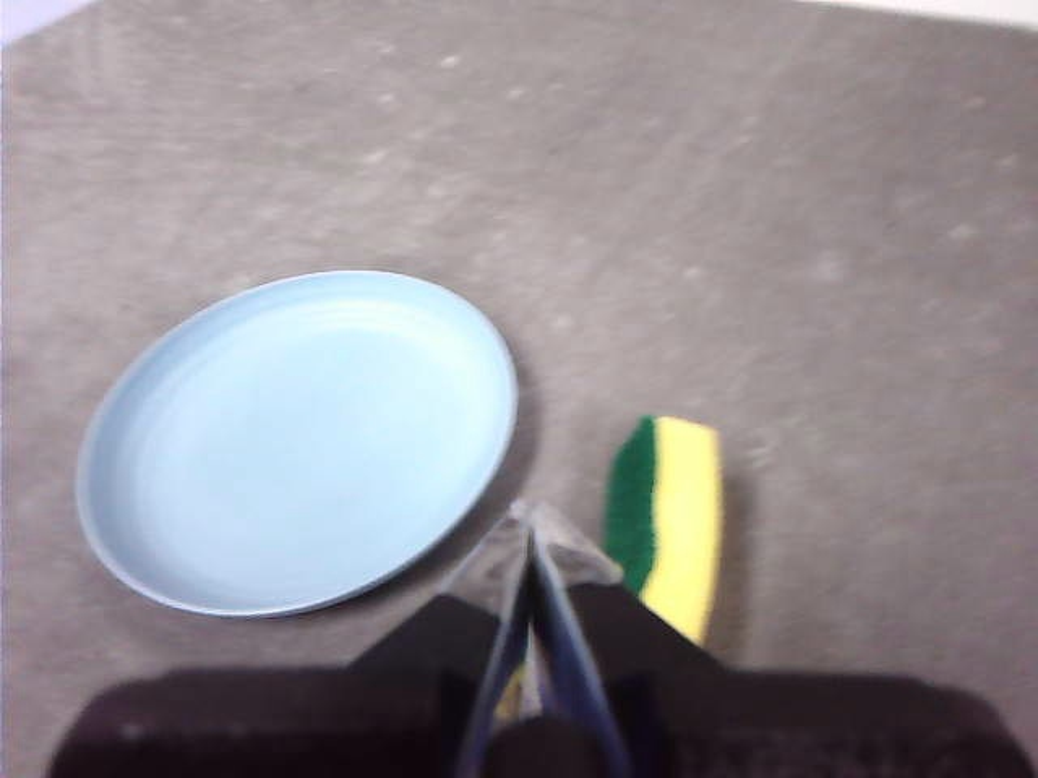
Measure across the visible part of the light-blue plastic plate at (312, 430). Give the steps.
True size ≈ 19.6 cm
Edges: (85, 528), (510, 359)
Size in pixels = √((510 − 85)² + (528 − 359)²) = 457 px
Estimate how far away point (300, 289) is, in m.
0.405
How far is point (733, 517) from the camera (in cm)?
32.0
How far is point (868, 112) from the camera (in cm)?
51.4
